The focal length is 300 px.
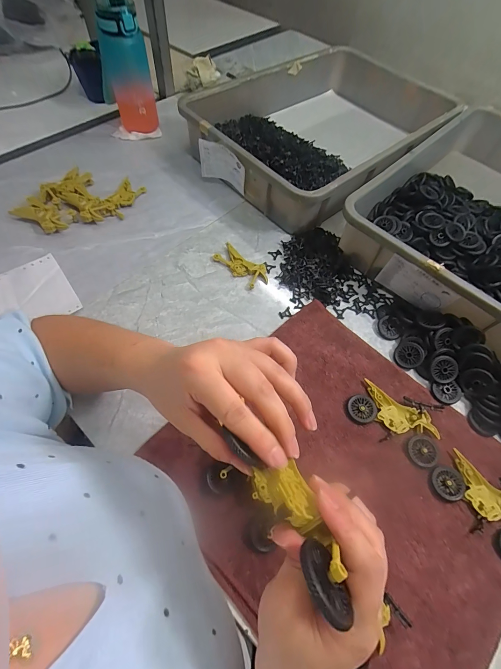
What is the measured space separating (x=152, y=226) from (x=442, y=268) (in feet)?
1.55

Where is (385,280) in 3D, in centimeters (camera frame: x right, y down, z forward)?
(21.9, -8.7, 48.8)

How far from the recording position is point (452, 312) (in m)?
0.44

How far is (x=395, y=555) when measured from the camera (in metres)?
0.33

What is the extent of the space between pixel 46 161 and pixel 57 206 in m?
0.21

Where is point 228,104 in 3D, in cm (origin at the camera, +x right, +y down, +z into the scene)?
(-4.9, -50.8, 66.6)

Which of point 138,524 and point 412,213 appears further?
point 412,213

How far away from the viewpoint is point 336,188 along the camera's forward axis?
0.49m

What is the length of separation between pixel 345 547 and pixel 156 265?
0.46 meters

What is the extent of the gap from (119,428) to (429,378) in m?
0.43

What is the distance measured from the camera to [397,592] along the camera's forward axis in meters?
0.31

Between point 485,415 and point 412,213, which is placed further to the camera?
point 412,213

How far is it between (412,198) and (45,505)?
0.67 m

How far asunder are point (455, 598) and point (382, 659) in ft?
0.32

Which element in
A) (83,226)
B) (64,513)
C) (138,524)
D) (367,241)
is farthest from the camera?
(83,226)

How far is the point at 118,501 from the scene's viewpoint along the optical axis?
24.6 cm

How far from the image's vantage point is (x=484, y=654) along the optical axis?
0.957ft

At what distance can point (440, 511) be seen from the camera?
1.137 feet

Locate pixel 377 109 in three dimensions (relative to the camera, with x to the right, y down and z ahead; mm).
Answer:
(319, -565, 758)

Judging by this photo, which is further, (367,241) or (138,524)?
(367,241)

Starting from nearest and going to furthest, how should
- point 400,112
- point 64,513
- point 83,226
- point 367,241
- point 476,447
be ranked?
point 64,513 < point 476,447 < point 367,241 < point 83,226 < point 400,112

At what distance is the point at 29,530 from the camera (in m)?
0.19

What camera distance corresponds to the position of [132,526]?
239mm
